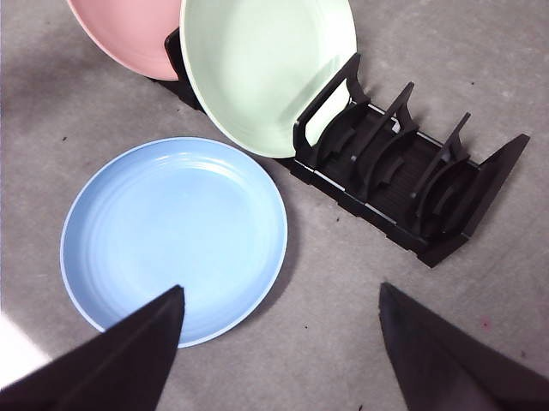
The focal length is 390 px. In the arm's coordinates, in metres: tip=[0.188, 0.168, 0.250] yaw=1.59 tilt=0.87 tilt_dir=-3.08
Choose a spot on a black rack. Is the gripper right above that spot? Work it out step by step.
Black rack: pixel (418, 187)
Spot straight below the gripper: (292, 369)
Gap right in the picture ≈ 0.102 m
Gap up in the picture ≈ 0.127 m
Picture right, in the arm's axes = (cos(yaw), sin(yaw)) = (cos(1.59), sin(1.59)) = (-0.019, 1.000)
Picture up, in the arm's axes = (-sin(yaw), cos(yaw)) = (-1.000, -0.019)
Move = gap right × picture right + gap up × picture up = 0.102 × (-0.019, 1.000) + 0.127 × (-1.000, -0.019) = (-0.129, 0.100) m
Goal = tip + move = (0.188, 0.168) + (-0.129, 0.100) = (0.059, 0.268) m
Length of the move = √((-0.129)² + 0.100²) = 0.163 m
Lined up (within 0.02 m)? 0.163 ≥ 0.02, so no
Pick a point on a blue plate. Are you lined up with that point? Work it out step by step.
Blue plate: pixel (184, 211)
Spot straight below the gripper: (292, 369)
Gap right in the picture ≈ -0.103 m
Gap up in the picture ≈ 0.137 m
Picture right, in the arm's axes = (cos(yaw), sin(yaw)) = (cos(1.59), sin(1.59)) = (-0.019, 1.000)
Picture up, in the arm's axes = (-sin(yaw), cos(yaw)) = (-1.000, -0.019)
Move = gap right × picture right + gap up × picture up = -0.103 × (-0.019, 1.000) + 0.137 × (-1.000, -0.019) = (-0.135, -0.106) m
Goal = tip + move = (0.188, 0.168) + (-0.135, -0.106) = (0.053, 0.062) m
Length of the move = √((-0.135)² + (-0.106)²) = 0.172 m
Lined up (within 0.02 m)? 0.172 ≥ 0.02, so no
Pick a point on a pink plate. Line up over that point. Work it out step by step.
Pink plate: pixel (130, 30)
Spot straight below the gripper: (292, 369)
Gap right in the picture ≈ -0.162 m
Gap up in the picture ≈ 0.312 m
Picture right, in the arm's axes = (cos(yaw), sin(yaw)) = (cos(1.59), sin(1.59)) = (-0.019, 1.000)
Picture up, in the arm's axes = (-sin(yaw), cos(yaw)) = (-1.000, -0.019)
Move = gap right × picture right + gap up × picture up = -0.162 × (-0.019, 1.000) + 0.312 × (-1.000, -0.019) = (-0.309, -0.168) m
Goal = tip + move = (0.188, 0.168) + (-0.309, -0.168) = (-0.121, 0.000) m
Length of the move = √((-0.309)² + (-0.168)²) = 0.352 m
Already lined up (within 0.02 m)? 0.352 ≥ 0.02, so no
